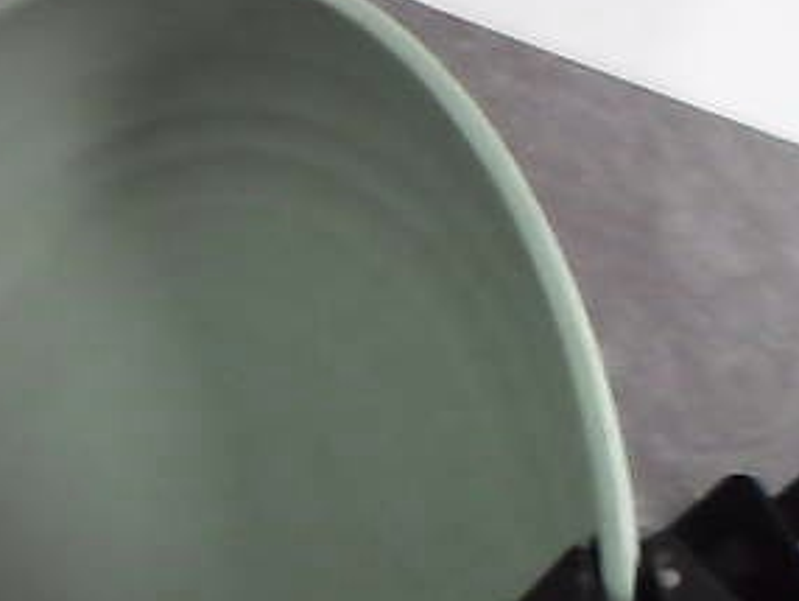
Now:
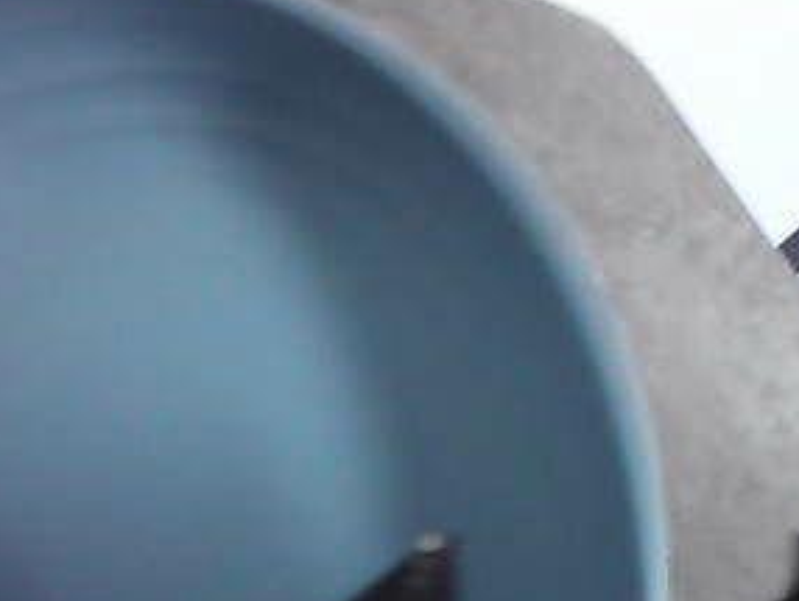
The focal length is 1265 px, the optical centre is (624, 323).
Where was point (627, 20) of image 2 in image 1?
out of view
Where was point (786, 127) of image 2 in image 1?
out of view
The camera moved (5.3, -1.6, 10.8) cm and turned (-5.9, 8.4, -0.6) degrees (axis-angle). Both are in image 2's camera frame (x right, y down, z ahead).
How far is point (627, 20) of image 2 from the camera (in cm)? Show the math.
Same point in image 1: out of view, so can't triangulate
Depth by eye ≈ 94.2 cm
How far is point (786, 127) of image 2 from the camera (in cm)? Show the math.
Same point in image 1: out of view, so can't triangulate
Depth by eye ≈ 123.6 cm
